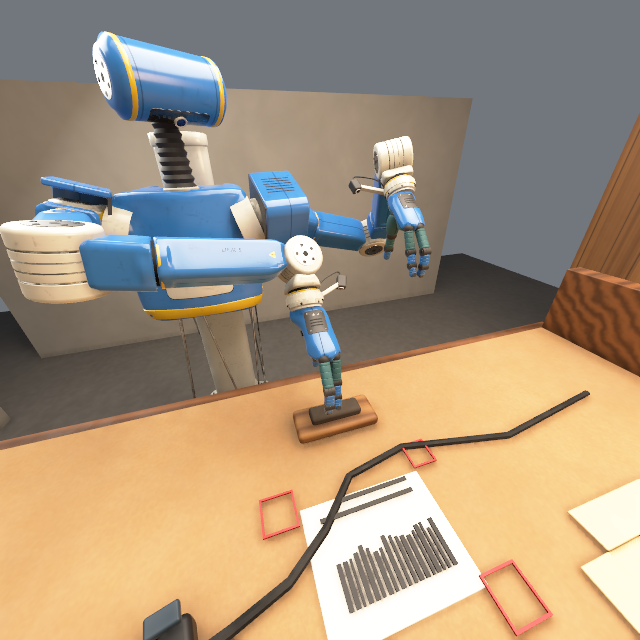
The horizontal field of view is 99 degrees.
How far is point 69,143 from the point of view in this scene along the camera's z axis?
60.06 inches

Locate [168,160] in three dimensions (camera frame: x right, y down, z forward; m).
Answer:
(-0.326, -0.343, 0.585)

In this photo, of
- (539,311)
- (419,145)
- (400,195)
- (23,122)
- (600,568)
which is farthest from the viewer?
(539,311)

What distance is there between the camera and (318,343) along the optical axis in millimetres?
425

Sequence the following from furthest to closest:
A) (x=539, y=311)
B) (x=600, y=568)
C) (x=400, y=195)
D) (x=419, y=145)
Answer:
(x=539, y=311)
(x=419, y=145)
(x=400, y=195)
(x=600, y=568)

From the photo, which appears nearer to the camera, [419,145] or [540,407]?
[540,407]

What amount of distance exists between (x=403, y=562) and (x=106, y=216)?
31.41 inches

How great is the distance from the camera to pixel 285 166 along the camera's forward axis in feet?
6.208

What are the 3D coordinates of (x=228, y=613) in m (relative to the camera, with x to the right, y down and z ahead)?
(-0.106, 0.341, 0.315)

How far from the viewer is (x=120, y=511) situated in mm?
412

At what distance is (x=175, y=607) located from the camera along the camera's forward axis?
0.289 m

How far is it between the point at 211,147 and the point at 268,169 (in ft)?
1.211

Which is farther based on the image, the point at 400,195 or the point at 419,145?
the point at 419,145

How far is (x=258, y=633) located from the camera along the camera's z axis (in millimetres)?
301

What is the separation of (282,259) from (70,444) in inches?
21.14

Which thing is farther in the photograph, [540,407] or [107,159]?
[107,159]

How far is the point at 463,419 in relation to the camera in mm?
544

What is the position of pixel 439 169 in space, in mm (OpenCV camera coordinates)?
(980, -1235, 2229)

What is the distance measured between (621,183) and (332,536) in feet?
5.736

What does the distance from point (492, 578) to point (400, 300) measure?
2.498m

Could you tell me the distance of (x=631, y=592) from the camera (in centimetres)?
31.7

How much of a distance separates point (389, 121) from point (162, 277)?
2.217 meters

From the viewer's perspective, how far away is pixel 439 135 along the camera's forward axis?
2.101m
